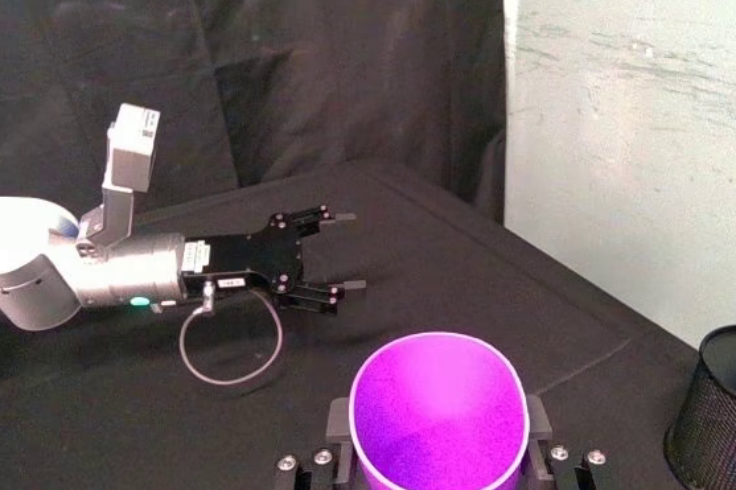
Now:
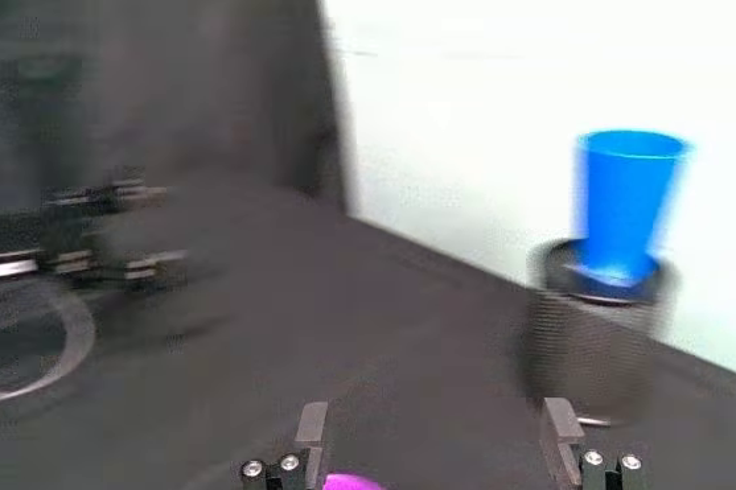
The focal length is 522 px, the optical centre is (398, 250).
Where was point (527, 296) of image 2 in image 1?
[683, 355]
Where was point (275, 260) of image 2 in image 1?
[436, 273]
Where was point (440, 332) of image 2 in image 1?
[588, 377]
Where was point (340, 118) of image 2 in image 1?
[506, 113]
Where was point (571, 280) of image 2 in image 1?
[734, 375]
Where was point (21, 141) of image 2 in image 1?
[232, 134]
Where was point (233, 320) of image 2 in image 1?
[397, 331]
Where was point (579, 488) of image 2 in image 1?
on the gripper
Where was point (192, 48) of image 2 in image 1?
[376, 49]
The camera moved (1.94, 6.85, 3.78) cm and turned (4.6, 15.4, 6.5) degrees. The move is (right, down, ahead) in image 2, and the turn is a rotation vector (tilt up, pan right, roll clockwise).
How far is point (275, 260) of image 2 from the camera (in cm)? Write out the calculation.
Same point in image 1: (436, 273)
Lens distortion: small
Corrected for the turn = (436, 273) rotated by (-4.6, -15.4, -6.5) degrees = (299, 320)
Disparity in y = 320 - 260 = 60 px
Pixels from centre = 320 - 250 = 70 px
Depth = (focal length · move down - pixels from centre · move ahead) / disparity = (522 · 6.85 - 70 · 3.78) / 60 = (3575.7 - 264.6) / 60 = 3311.1 / 60 = 55.2 cm
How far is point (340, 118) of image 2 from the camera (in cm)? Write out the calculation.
Same point in image 1: (506, 113)
Lens distortion: small
Corrected for the turn = (506, 113) rotated by (-4.6, -15.4, -6.5) degrees = (350, 156)
Disparity in y = 156 - 118 = 38 px
Pixels from centre = 156 - 250 = -94 px
Depth = (focal length · move down - pixels from centre · move ahead) / disparity = (522 · 6.85 - (-94) · 3.78) / 38 = (3575.7 - (-355.32)) / 38 = 3931.02 / 38 = 103.4 cm
